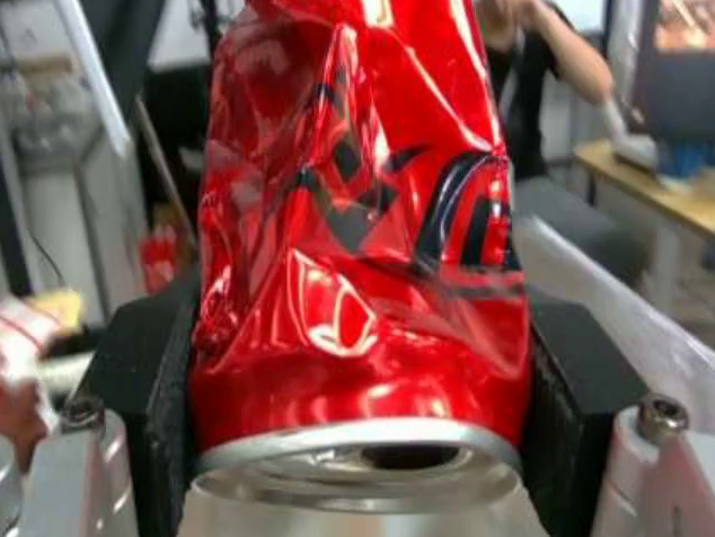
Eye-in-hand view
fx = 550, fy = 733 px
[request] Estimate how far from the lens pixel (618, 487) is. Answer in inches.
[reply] Estimated at 3.7 inches.
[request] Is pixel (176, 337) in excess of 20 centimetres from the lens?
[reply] no
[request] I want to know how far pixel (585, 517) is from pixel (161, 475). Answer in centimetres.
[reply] About 7.4 centimetres apart.
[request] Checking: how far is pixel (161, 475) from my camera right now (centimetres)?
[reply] 8.9 centimetres, roughly.
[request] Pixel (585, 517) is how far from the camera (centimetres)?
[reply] I'd say 10.0 centimetres.
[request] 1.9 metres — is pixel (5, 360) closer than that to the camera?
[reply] yes
